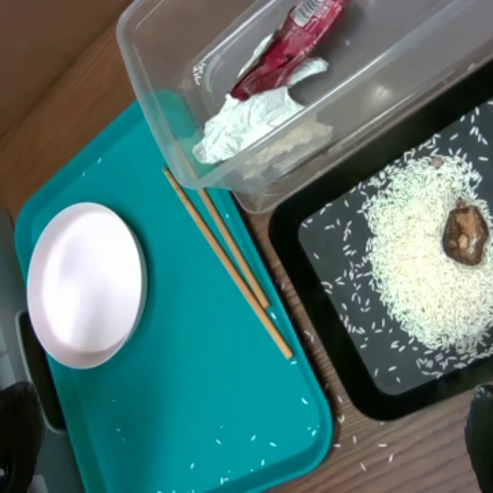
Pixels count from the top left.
(1) Distance from the end of the fingers to the teal tray at (199, 416), please. [cm] Answer in JSON.
Solution: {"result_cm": 36.7}
(2) Could you tell me how far to the left or right the thin wooden chopstick at (278, 343) is from the fingers (cm)? Answer in JSON. Count right as positive.
Solution: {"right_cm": 2.2}
(3) What's the remaining forward stroke to the thin wooden chopstick at (278, 343) (cm)? Answer in JSON.
Solution: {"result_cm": 25.3}
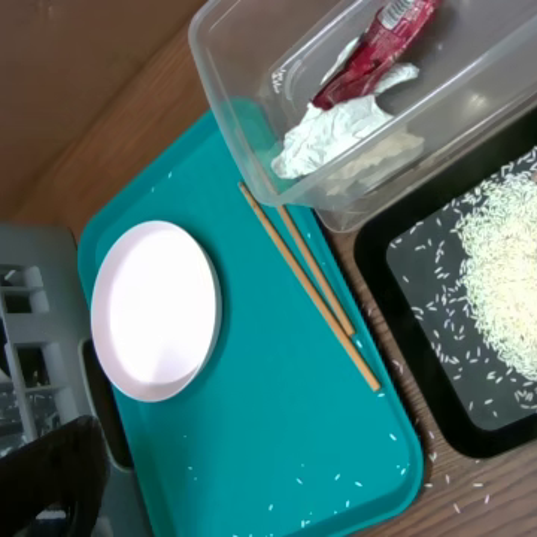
(4) Distance from the end of the fingers to the thin wooden chopstick at (328, 319), please. [cm] Answer in JSON.
Solution: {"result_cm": 32.2}
(5) Could you tell me how far to the left or right the teal tray at (278, 454) is from the fingers (cm)? Answer in JSON. Positive means right.
Solution: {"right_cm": -5.3}
(6) What's the remaining forward stroke to the teal tray at (278, 454) (cm)? Answer in JSON.
Solution: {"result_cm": 25.2}
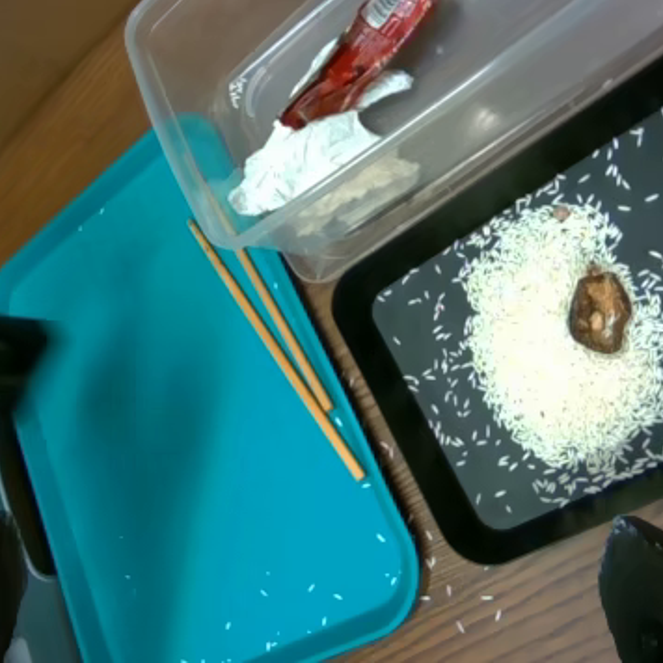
(7) Distance from the end of the fingers to the teal tray at (237, 559), please. [cm] Answer in JSON.
Solution: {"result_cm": 36.7}
(8) Could you tell me how far to the left or right the thin wooden chopstick at (328, 427) is from the fingers (cm)? Answer in JSON. Count right as positive.
Solution: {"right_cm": 1.1}
(9) What's the remaining forward stroke to the thin wooden chopstick at (328, 427) (cm)? Answer in JSON.
Solution: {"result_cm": 26.8}
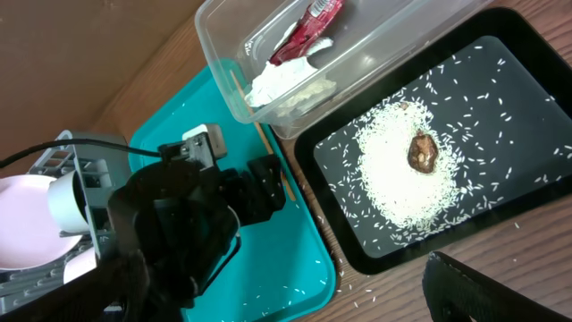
(10) Distance from the end of the fingers to the teal tray at (274, 284), please. [cm] Answer in JSON.
Solution: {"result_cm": 34.6}
(11) Could you tell me how far to the left or right the thin wooden chopstick at (263, 135) is from the fingers (cm)? Answer in JSON. Count right as positive.
Solution: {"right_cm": -3.3}
(12) What's the remaining forward stroke to the thin wooden chopstick at (263, 135) (cm)? Answer in JSON.
Solution: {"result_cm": 33.7}
